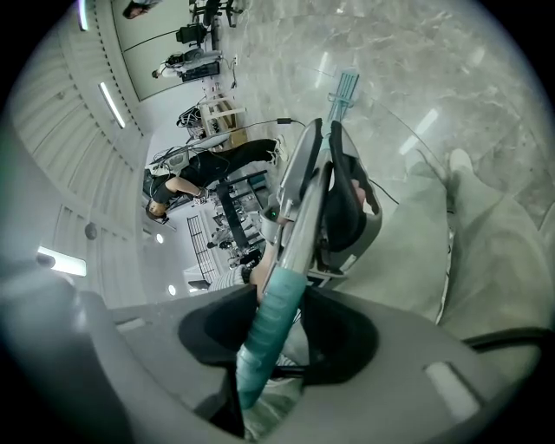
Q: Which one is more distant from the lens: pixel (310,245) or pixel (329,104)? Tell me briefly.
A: Pixel (329,104), it's more distant.
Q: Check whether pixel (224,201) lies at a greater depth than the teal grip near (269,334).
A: Yes
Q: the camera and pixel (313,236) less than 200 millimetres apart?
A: Yes
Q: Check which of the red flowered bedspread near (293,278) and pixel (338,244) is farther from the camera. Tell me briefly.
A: There isn't a red flowered bedspread in this view.
